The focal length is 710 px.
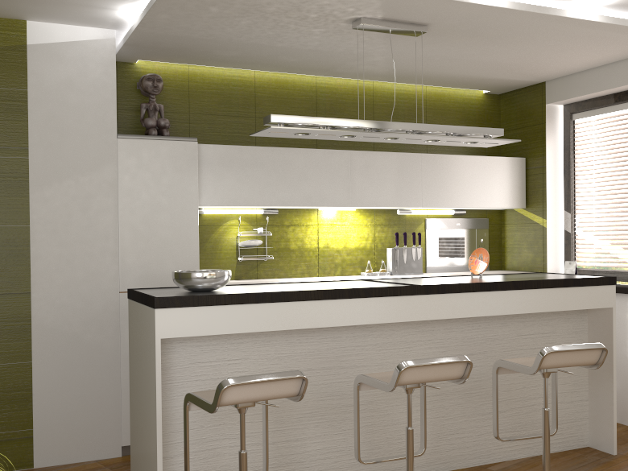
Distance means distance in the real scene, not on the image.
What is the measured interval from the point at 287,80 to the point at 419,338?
2.44m

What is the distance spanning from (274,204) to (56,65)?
173cm

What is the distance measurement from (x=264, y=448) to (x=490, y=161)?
359 centimetres

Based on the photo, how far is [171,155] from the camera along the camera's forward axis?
4721mm

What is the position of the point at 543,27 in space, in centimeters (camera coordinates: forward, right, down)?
(442, 140, -127)

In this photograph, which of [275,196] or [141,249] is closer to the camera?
[141,249]

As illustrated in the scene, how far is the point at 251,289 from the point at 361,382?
795mm

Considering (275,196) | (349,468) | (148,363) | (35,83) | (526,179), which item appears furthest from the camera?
(526,179)

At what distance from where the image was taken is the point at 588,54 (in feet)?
16.7

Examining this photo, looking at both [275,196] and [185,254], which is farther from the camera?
[275,196]

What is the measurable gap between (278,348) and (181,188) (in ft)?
4.88

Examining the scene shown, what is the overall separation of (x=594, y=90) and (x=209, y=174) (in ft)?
9.84

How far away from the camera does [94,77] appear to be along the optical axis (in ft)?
14.8

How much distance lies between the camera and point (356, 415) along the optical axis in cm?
349

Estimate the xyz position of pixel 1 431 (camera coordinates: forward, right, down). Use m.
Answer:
(4.25, -1.89, 1.19)

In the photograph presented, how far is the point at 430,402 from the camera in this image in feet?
13.8

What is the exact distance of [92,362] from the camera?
4.49 m

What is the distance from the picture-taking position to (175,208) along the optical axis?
4.73 metres

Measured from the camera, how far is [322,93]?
572 cm

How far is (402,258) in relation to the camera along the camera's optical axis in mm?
5862

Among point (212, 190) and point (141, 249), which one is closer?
point (141, 249)

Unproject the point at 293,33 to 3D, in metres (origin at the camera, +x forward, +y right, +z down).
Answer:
(4.43, -0.13, -1.25)

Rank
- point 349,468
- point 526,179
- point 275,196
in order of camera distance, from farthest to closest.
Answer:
point 526,179 > point 275,196 > point 349,468
